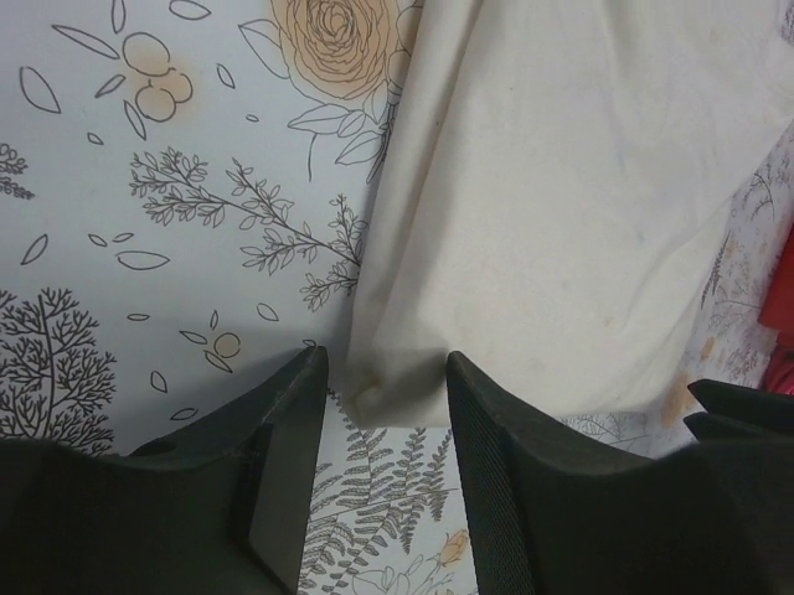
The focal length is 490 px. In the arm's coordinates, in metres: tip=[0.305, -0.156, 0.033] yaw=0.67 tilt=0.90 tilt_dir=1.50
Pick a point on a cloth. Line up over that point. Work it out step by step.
Cloth: at (572, 151)
Where the gripper would land: (382, 360)
Offset right in the picture ~ 0.082 m
Offset up in the picture ~ 0.064 m
Picture right, in the arm's axes = (cos(yaw), sin(yaw)) = (cos(0.67), sin(0.67)) = (0.784, 0.621)
Picture up, in the arm's axes = (-sin(yaw), cos(yaw)) = (-0.621, 0.784)
Move = offset right * picture right + offset up * picture up = 0.082 * (0.784, 0.621) + 0.064 * (-0.621, 0.784) = (0.025, 0.101) m
Goal = tip + move = (0.305, -0.156) + (0.025, 0.101) = (0.330, -0.055) m
Length of the move = sqrt(0.025**2 + 0.101**2) = 0.104 m
Lined up to begin with (within 0.02 m)? 0.104 >= 0.02, so no
